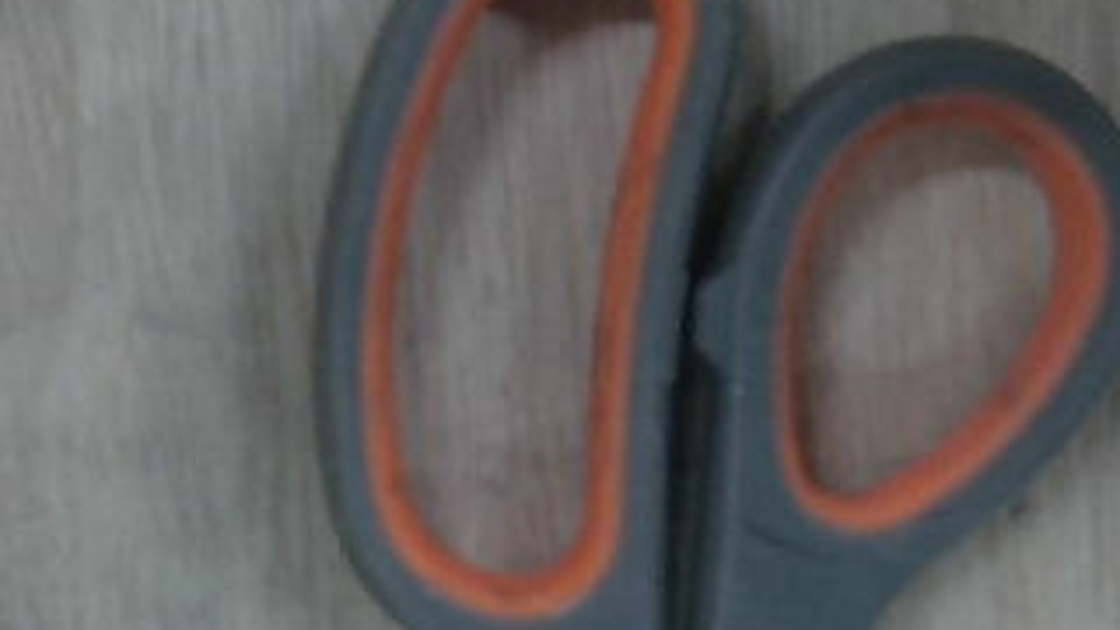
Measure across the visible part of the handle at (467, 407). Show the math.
Actual span ≈ 3.3 cm
Opposite edges: (320, 393), (668, 427)
Apparent span = √((668 − 320)² + (427 − 393)²) = 350 px
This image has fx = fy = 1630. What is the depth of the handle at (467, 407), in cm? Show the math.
Distance = focal length × actual span / apparent span = 1630 × 3.3 / 350 = 15.4 cm
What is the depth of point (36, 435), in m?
0.157
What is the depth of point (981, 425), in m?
0.158
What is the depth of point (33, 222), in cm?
15.4
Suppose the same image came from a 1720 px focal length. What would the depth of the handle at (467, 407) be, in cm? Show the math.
Distance = focal length × actual span / apparent span = 1720 × 3.3 / 350 = 16.2 cm
